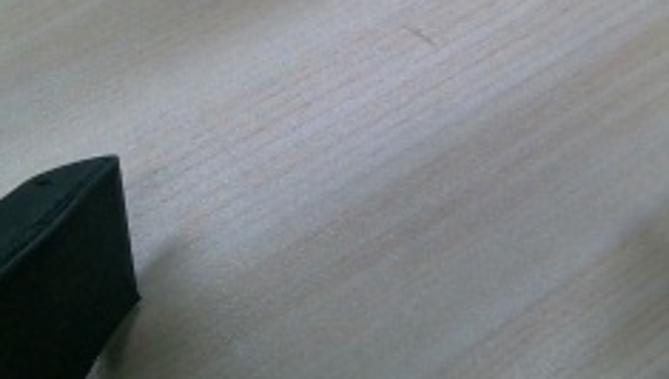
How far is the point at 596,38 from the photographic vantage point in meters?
0.15

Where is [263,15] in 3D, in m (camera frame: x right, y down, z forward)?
(-0.018, -0.045, 0.157)

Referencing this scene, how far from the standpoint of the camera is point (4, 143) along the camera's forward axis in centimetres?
14.4

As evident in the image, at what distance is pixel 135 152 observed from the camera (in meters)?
0.14

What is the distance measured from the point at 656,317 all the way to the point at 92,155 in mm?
124

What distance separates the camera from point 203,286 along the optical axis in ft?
0.42

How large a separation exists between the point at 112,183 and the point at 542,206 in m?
0.09

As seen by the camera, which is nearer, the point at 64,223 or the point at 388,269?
the point at 64,223

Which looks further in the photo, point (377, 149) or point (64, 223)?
point (377, 149)

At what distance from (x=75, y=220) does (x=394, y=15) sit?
100 millimetres

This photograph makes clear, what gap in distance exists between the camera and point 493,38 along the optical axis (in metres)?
0.15

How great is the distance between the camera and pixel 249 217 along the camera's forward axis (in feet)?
0.44

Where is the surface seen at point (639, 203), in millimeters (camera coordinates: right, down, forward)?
(66, 3, 131)

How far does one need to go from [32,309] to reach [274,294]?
0.06 metres

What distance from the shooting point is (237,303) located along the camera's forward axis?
0.411 ft

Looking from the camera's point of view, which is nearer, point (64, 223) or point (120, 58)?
point (64, 223)

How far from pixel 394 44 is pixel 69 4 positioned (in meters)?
0.09

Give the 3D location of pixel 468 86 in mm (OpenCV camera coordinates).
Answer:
(32, -25, 146)

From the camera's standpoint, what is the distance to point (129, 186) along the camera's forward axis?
138mm

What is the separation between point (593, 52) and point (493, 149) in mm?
39

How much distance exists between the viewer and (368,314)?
0.12 metres
